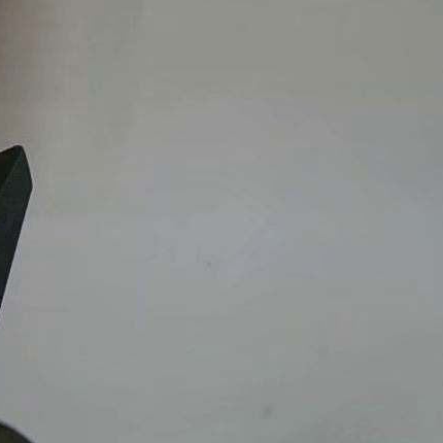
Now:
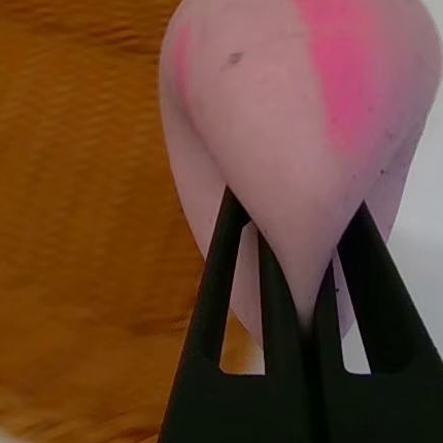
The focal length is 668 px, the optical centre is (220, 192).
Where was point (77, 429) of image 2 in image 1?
out of view
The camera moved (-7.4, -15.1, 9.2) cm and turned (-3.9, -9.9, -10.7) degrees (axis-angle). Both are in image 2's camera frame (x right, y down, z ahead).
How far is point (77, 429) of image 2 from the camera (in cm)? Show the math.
Match in image 1: out of view, so can't triangulate
Depth ≈ 20.4 cm
